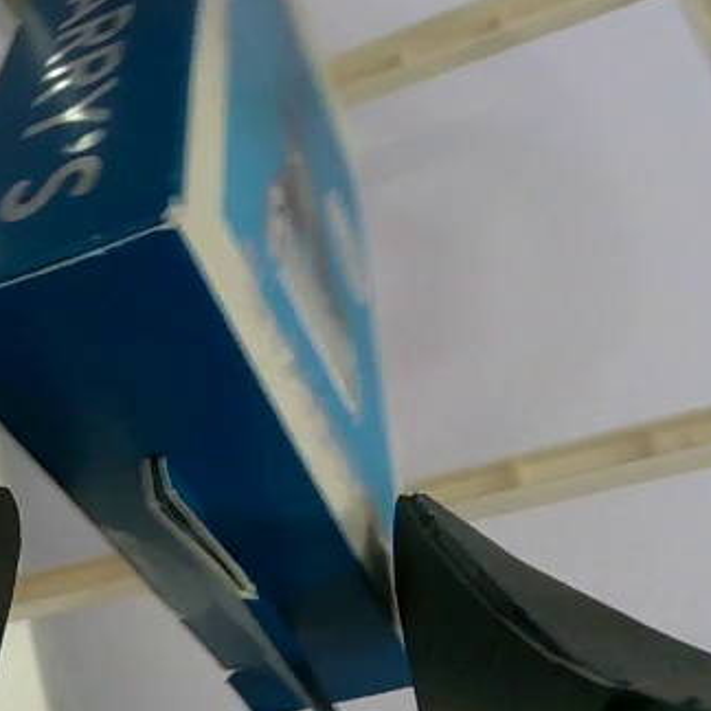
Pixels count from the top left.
Prompt: What's the spacing between the jaw tips and the blue box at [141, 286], in millimetres? Roughly is fine. Spell it out.
Response: Sixty-six millimetres

